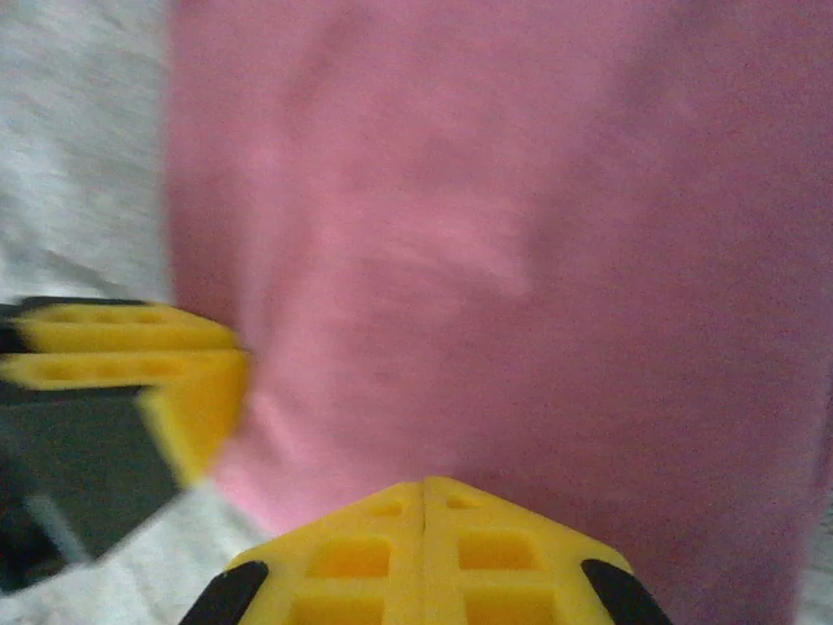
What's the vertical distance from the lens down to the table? 10.8 cm
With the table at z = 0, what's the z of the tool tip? 3.6 cm
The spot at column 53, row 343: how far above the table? 5.3 cm
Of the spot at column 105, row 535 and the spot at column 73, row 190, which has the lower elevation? the spot at column 73, row 190
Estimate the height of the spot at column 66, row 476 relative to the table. 6.3 cm
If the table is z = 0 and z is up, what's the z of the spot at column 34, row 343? 5.7 cm
